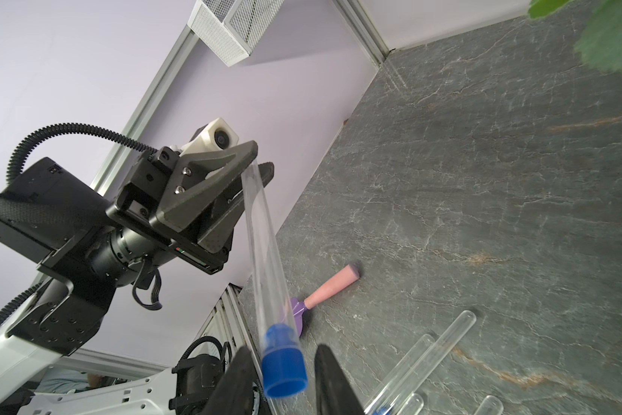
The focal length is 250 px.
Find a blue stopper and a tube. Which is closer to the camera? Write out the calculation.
Blue stopper: pixel (283, 360), depth ≈ 8.4 cm
Tube: pixel (487, 413), depth ≈ 22.9 cm
Comparison: 8.4 < 22.9
Answer: blue stopper
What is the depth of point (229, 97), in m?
0.562
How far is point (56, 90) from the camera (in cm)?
45.7
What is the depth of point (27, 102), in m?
0.448
